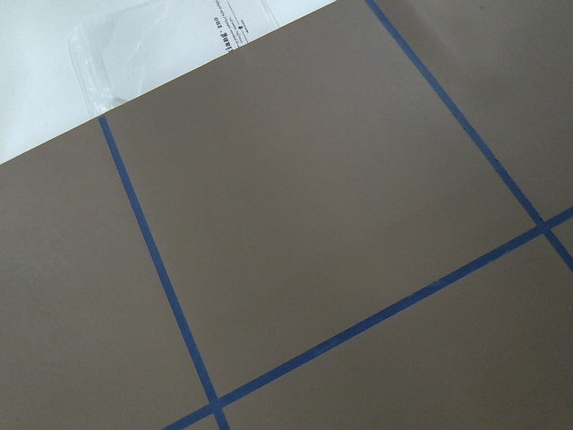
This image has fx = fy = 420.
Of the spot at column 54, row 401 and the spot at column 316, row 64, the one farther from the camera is the spot at column 316, row 64.
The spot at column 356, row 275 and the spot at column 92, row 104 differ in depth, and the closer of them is the spot at column 356, row 275.
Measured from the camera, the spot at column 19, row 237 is 52 cm away.
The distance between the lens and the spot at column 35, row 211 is 53 cm.
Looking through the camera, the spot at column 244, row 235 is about 49 cm away.
